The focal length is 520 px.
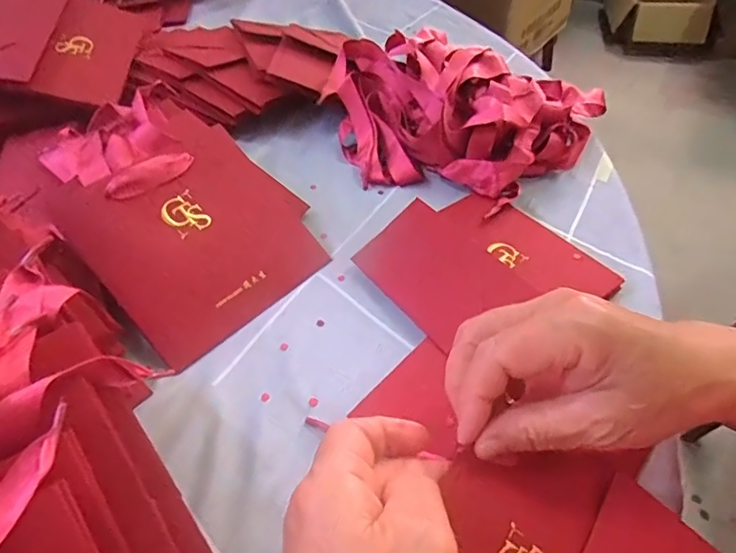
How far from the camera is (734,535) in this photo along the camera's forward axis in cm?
106.2

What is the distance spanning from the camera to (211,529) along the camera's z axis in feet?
0.89

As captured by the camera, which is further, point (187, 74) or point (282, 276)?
point (187, 74)

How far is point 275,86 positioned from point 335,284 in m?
0.23

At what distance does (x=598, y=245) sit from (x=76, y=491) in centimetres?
37.2

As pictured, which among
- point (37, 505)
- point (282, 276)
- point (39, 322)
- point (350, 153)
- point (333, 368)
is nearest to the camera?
point (37, 505)

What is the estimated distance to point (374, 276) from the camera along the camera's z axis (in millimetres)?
372

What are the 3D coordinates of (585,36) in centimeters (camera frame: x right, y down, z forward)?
(103.1, -114.0, 245.8)

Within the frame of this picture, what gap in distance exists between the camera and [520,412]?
23.1cm

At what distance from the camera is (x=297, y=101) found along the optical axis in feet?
1.66

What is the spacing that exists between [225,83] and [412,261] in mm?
297

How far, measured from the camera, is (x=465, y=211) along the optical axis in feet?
1.34

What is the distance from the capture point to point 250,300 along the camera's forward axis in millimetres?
368

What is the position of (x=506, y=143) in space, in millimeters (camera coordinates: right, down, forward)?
(112, -108, 421)

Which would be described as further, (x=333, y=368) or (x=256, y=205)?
(x=256, y=205)

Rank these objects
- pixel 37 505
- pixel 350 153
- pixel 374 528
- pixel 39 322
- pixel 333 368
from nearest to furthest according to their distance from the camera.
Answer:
pixel 374 528, pixel 37 505, pixel 39 322, pixel 333 368, pixel 350 153

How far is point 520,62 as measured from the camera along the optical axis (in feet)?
2.03

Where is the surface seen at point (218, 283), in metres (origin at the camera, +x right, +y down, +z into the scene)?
(-0.105, 0.005, 0.363)

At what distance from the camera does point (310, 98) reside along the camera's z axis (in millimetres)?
501

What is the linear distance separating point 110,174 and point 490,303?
0.28 metres

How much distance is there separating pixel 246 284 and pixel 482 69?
0.898 feet

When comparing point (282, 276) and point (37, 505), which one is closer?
point (37, 505)

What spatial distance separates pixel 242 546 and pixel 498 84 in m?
0.39
